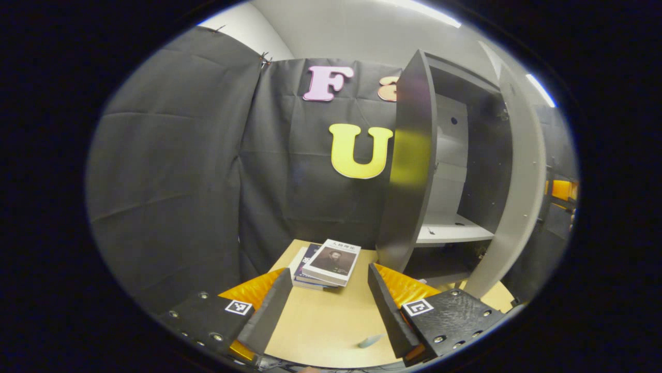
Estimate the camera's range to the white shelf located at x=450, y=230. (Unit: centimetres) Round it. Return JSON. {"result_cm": 43}
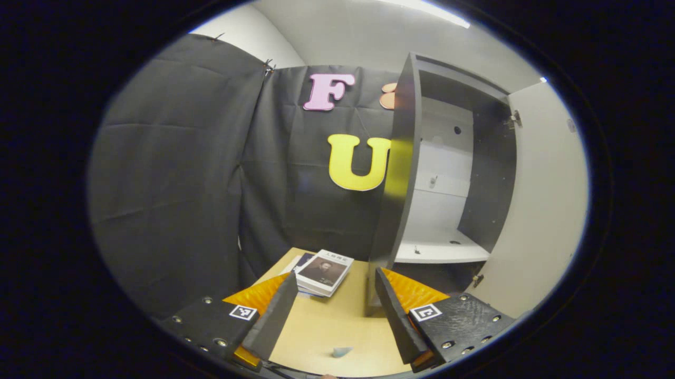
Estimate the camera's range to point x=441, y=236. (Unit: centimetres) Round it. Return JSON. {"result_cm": 53}
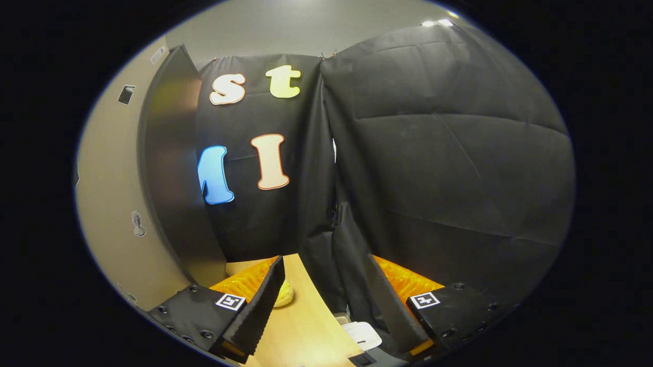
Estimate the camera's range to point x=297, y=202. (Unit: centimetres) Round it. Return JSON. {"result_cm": 86}
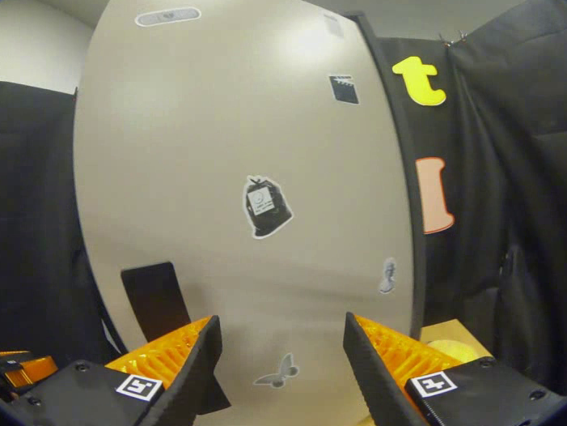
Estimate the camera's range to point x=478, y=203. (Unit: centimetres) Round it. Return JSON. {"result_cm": 75}
